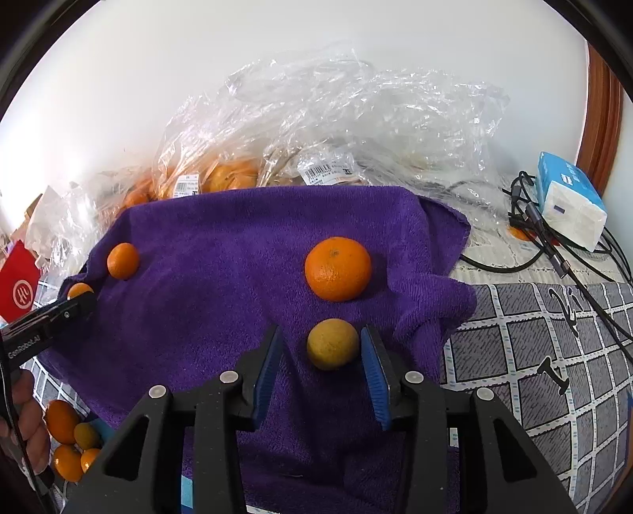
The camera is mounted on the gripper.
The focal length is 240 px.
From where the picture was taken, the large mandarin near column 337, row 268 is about 5.5 in away.
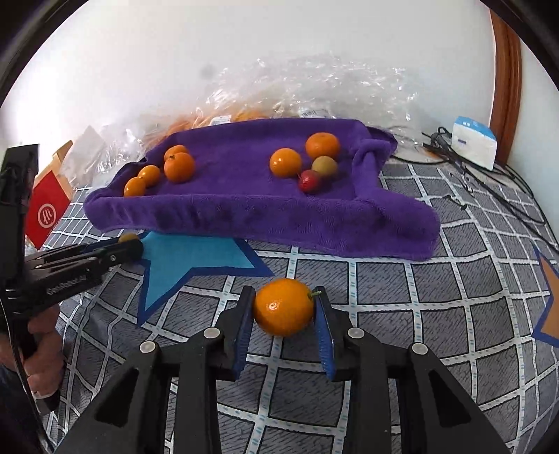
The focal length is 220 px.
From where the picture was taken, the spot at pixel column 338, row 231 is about 5.7 in away.
